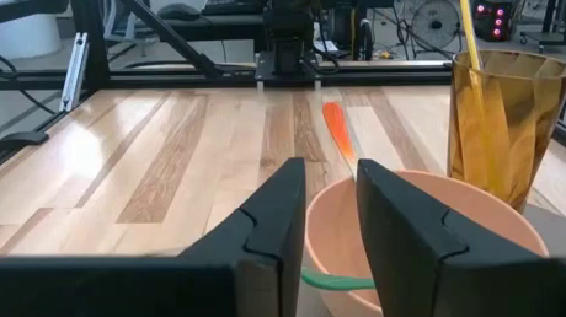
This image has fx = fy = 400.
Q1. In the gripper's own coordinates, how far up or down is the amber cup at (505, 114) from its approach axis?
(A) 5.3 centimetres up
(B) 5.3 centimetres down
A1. (B) 5.3 centimetres down

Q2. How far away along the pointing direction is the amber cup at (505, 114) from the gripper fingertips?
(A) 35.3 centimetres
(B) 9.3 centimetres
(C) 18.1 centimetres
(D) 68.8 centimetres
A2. (C) 18.1 centimetres

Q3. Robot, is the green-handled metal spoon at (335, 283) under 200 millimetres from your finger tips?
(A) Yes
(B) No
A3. (A) Yes

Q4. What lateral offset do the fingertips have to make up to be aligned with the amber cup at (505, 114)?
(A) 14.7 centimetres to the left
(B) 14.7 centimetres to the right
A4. (B) 14.7 centimetres to the right

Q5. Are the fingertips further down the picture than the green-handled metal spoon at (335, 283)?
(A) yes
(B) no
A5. (B) no

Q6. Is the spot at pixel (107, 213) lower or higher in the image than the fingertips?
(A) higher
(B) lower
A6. (B) lower

